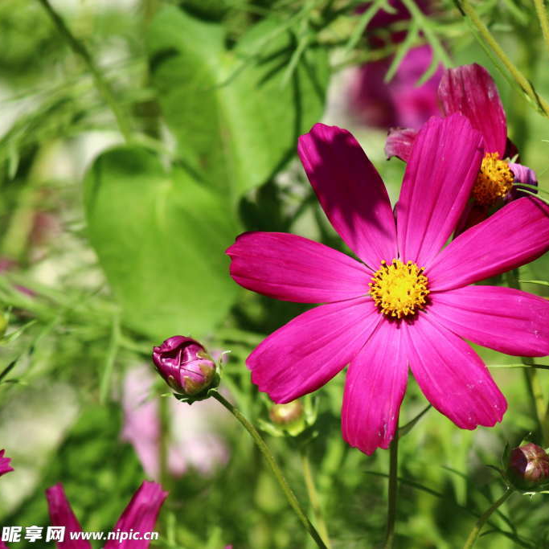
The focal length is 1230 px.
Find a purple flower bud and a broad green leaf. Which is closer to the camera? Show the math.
Purple flower bud: at (185, 366), depth: about 25.4 cm
Broad green leaf: at (235, 95), depth: about 35.5 cm
Comparison: 25.4 < 35.5
Closer: purple flower bud
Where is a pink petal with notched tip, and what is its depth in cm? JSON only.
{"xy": [436, 185], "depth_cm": 26.3}
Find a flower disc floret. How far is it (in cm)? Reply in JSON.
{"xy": [399, 288], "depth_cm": 26.9}
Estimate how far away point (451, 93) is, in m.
0.27
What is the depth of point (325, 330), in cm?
26.4
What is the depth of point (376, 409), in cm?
25.2
